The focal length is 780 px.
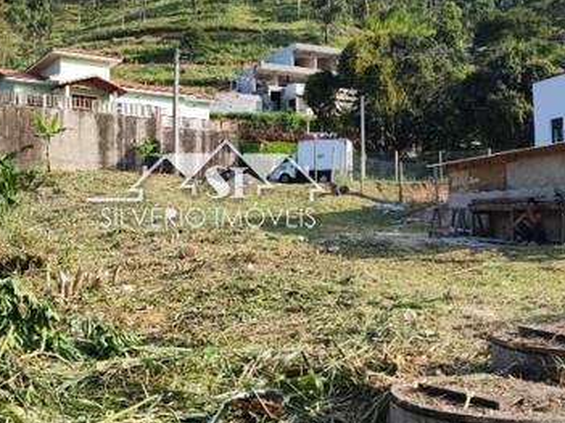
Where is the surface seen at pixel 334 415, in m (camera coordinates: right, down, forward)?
(0.20, 0.83, 3.21)

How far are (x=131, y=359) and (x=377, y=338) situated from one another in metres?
1.38

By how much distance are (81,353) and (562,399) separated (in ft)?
7.61

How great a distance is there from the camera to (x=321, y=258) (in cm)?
888

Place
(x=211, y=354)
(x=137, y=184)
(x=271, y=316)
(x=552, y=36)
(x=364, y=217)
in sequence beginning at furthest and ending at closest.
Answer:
1. (x=552, y=36)
2. (x=137, y=184)
3. (x=364, y=217)
4. (x=271, y=316)
5. (x=211, y=354)

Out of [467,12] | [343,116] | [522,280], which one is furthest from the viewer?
[467,12]

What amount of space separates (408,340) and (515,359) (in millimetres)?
957

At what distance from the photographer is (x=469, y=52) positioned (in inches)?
1787

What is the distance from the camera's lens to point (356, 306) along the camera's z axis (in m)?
5.70

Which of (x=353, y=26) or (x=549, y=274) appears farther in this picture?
(x=353, y=26)

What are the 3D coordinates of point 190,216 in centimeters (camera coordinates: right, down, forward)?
(-188, 10, 1580)

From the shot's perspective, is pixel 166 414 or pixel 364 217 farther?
pixel 364 217

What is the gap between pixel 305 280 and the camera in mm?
6927

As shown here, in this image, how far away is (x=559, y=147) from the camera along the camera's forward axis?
40.8ft

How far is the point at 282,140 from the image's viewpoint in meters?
33.9

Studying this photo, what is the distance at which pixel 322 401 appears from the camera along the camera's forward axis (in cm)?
331

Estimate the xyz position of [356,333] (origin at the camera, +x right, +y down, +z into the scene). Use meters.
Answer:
(0.43, 0.71, 4.62)

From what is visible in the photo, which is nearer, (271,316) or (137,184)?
(271,316)

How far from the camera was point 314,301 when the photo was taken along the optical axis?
5.94 meters

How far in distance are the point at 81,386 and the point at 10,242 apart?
4283 millimetres

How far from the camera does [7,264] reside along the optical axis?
6.93 m

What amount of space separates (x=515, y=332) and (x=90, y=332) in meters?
2.21

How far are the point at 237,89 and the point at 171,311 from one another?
4146 centimetres
